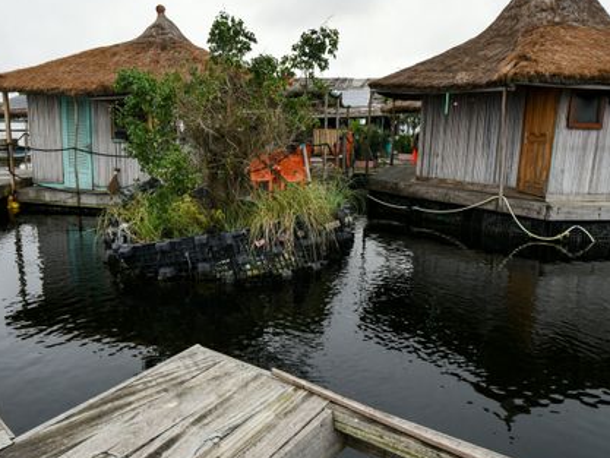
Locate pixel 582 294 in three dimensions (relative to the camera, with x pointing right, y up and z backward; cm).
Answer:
(426, -101, -824)

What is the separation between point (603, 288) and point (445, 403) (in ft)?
16.4

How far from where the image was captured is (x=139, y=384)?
3581mm

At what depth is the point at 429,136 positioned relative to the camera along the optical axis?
14570mm

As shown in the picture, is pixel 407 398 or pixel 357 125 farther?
pixel 357 125

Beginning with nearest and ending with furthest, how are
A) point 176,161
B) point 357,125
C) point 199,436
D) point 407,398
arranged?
1. point 199,436
2. point 407,398
3. point 176,161
4. point 357,125

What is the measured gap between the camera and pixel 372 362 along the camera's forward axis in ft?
19.0

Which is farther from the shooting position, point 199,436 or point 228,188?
point 228,188

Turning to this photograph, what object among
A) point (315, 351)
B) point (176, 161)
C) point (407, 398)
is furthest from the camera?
point (176, 161)

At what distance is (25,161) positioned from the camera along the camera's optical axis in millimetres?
20996

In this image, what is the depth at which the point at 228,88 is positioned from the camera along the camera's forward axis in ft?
27.2

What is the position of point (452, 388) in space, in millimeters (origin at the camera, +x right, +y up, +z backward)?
(1470, -1605, -5301)

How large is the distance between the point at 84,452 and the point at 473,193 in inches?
442

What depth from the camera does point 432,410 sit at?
4.89m

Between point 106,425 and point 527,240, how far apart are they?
10250 mm

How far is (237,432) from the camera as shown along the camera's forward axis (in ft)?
10.2

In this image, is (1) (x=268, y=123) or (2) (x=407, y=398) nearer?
(2) (x=407, y=398)

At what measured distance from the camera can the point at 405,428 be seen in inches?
127

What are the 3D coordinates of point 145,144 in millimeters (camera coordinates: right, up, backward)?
(-2683, 1422, -8192)

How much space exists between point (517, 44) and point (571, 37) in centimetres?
110

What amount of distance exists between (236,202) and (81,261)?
301cm

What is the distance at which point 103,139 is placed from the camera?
42.0 feet

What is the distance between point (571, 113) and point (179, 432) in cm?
1140
